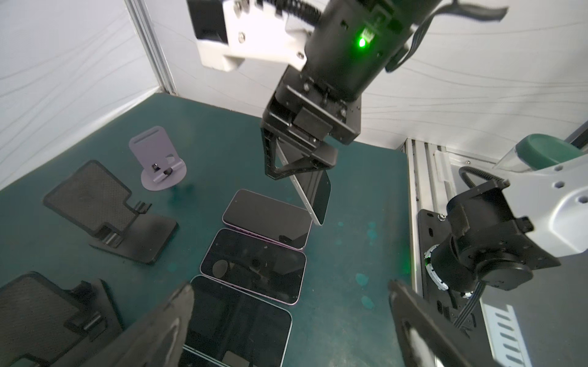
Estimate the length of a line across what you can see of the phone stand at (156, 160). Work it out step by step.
Actual size ≈ 11.0 cm
Opposite edges: (143, 131), (169, 187)
Apparent size = √((169 − 143)² + (187 − 131)²) = 62 px
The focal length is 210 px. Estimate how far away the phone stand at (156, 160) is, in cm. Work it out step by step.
Distance from the camera = focal length × actual size ÷ apparent size = 210 × 11.0 ÷ 62 = 37.3 cm
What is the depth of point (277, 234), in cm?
33.9
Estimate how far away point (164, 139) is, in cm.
35.7
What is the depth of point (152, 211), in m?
0.361
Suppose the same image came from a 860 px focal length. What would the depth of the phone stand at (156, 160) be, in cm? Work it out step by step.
Distance from the camera = focal length × actual size ÷ apparent size = 860 × 11.0 ÷ 62 = 152.6 cm
